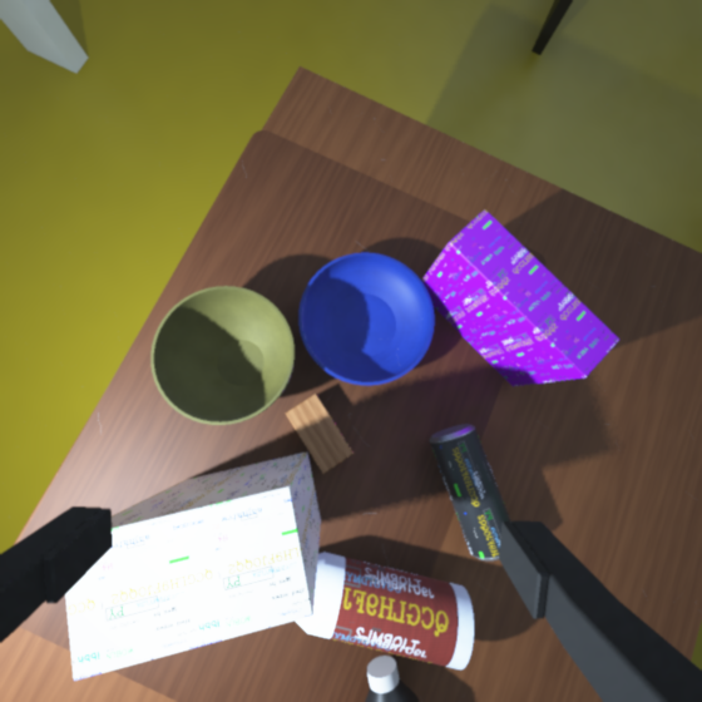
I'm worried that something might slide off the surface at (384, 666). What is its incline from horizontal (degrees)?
about 90 degrees
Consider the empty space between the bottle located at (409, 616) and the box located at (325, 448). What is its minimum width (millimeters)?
about 79 mm
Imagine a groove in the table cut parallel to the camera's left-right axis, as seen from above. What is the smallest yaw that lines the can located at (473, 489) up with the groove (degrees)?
about 71 degrees
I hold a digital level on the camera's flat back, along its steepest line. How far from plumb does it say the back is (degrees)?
about 80 degrees
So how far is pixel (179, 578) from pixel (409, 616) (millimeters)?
about 227 mm
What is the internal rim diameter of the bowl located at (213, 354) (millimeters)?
about 135 mm
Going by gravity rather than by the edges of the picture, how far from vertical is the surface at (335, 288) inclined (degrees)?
about 60 degrees
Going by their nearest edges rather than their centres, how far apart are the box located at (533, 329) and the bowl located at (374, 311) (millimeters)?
about 5 mm
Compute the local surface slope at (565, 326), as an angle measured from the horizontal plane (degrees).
about 0 degrees
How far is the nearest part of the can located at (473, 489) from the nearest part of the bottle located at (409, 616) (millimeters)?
about 32 mm
